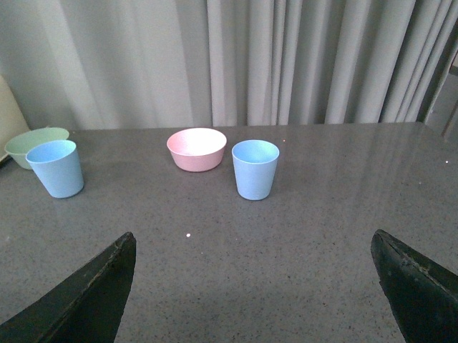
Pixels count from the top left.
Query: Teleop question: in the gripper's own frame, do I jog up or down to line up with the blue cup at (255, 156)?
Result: Down
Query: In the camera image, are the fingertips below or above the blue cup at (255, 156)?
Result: Below
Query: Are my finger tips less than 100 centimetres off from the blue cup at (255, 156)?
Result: Yes
